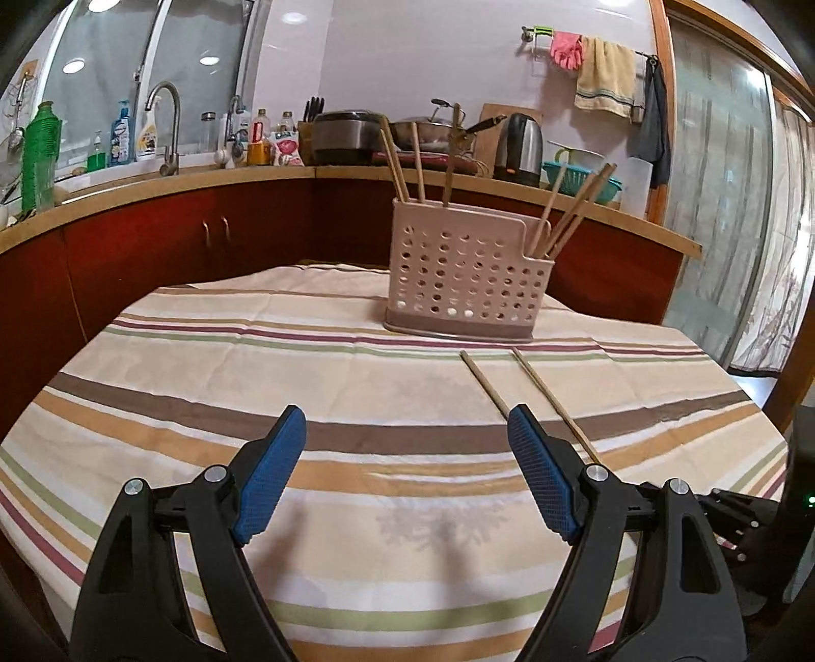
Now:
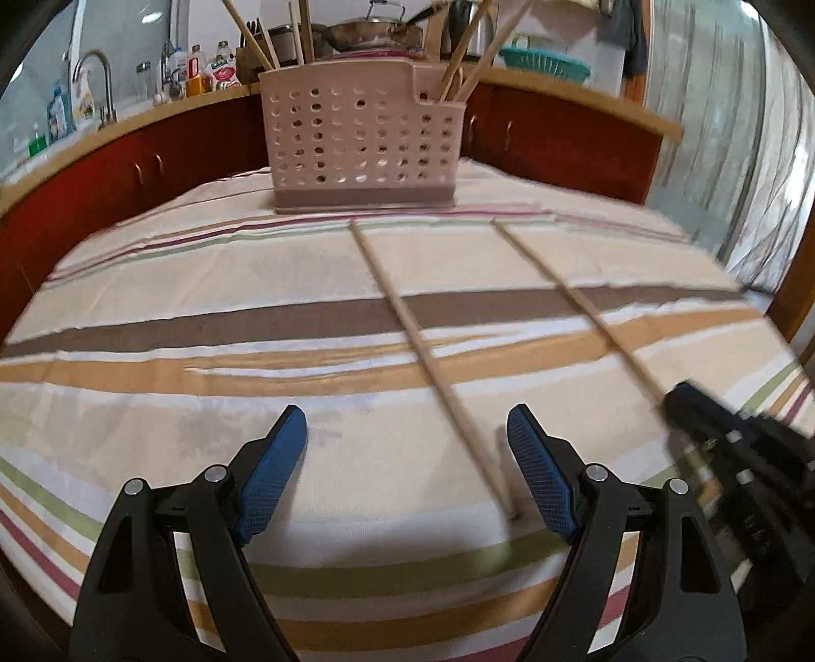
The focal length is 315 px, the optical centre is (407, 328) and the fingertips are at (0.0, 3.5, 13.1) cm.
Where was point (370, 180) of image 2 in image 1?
[475, 316]
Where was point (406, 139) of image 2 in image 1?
[509, 287]
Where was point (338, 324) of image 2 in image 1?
[486, 444]
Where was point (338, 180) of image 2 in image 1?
[450, 312]
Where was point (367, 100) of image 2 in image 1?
[486, 250]
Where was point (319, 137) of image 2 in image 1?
[441, 274]
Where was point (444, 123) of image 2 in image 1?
[538, 275]
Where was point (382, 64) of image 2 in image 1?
[503, 222]
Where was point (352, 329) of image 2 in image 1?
[496, 447]
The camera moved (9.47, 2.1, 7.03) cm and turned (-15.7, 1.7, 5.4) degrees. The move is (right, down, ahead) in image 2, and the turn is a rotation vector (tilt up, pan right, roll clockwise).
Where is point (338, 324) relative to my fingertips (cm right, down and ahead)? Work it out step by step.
Same point in image 1: (486, 444)
Lens distortion: small
Corrected for the turn = (486, 444) rotated by (15.7, -1.7, -5.4) degrees = (478, 346)
Disparity in x = 478 - 338 = 140 px
Pixels from centre = 478 - 407 = 71 px
Depth = (focal length * move right - pixels from centre * move ahead) / disparity = (315 * 9.47 - 71 * 7.03) / 140 = (2983.05 - 499.13) / 140 = 2483.92 / 140 = 17.7 cm
Right of the camera = (x - centre x) * depth / focal length = (338 - 407) * 17.7 / 315 = -3.9 cm
Down from the camera = (y - centre y) * depth / focal length = (324 - 328) * 17.7 / 315 = -0.2 cm
Offset = (right, down, depth) - fingertips = (-3.9, -0.2, 17.7) - (0.0, 3.5, 13.1) = (-3.9, -3.7, 4.6) cm
Between the fingers? no
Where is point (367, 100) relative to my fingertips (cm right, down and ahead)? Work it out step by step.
Same point in image 1: (486, 250)
Lens distortion: too large to triangulate
Depth: about 20.9 cm
Right of the camera: about -3.3 cm
Down from the camera: about -18.9 cm
Offset = (right, down, depth) - fingertips = (-3.3, -18.9, 20.9) - (0.0, 3.5, 13.1) = (-3.3, -22.4, 7.8) cm
Between the fingers? no
